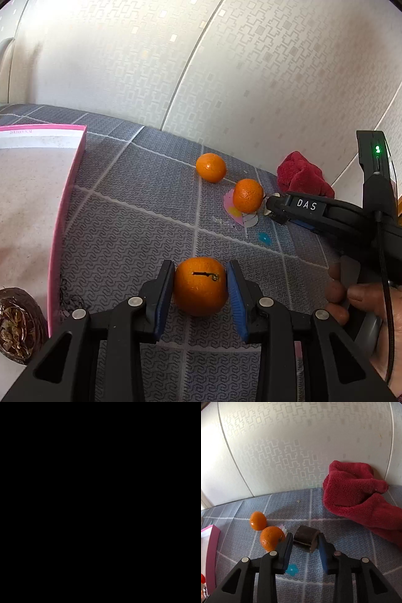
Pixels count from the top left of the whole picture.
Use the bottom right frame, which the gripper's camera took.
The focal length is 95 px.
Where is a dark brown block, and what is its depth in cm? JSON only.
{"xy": [306, 539], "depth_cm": 11.0}
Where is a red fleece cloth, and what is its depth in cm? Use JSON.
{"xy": [368, 502], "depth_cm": 10.9}
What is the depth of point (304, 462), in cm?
18.5
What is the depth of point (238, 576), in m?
0.047
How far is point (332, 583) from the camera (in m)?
0.094
